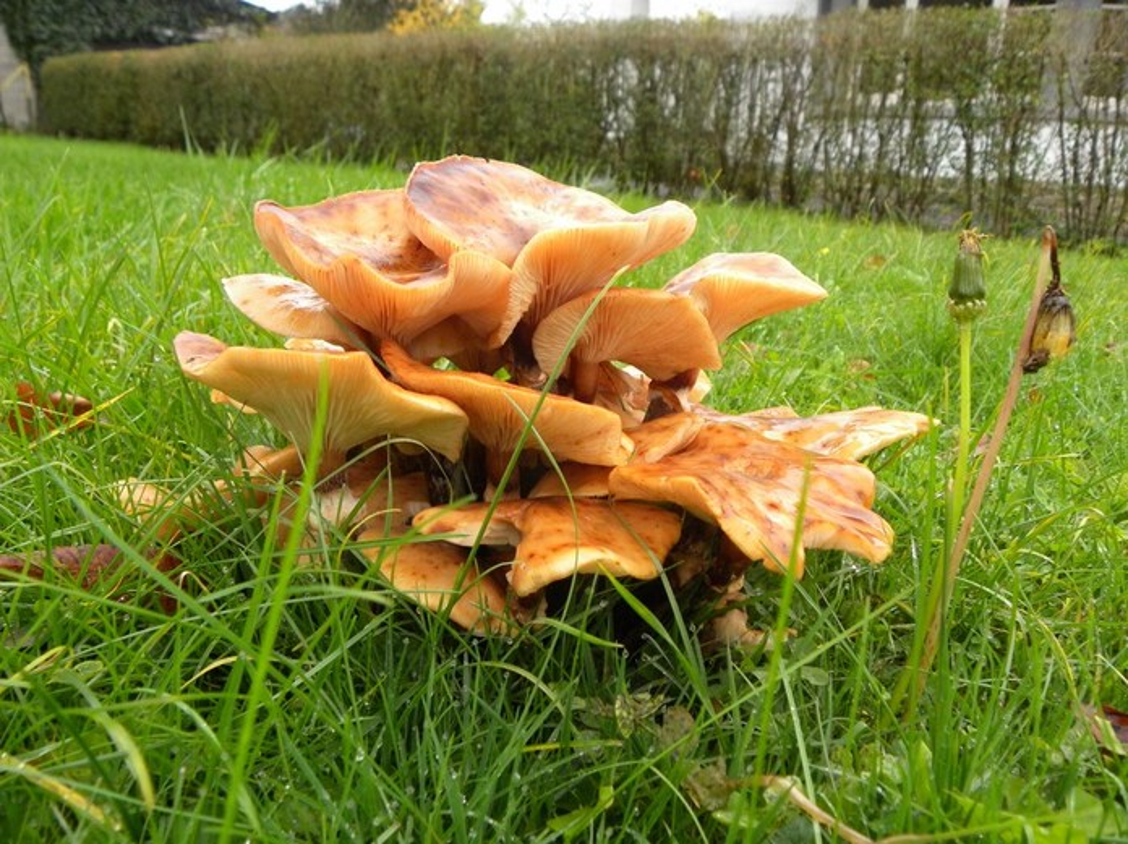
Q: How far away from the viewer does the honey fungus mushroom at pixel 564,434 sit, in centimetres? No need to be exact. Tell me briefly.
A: The honey fungus mushroom at pixel 564,434 lies at roughly 45 centimeters from the camera.
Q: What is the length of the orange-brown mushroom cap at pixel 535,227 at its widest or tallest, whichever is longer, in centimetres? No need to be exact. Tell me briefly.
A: The length of the orange-brown mushroom cap at pixel 535,227 is about 9 centimeters.
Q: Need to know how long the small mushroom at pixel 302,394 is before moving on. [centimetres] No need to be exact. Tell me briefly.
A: The overall length of the small mushroom at pixel 302,394 works out to 9 centimeters.
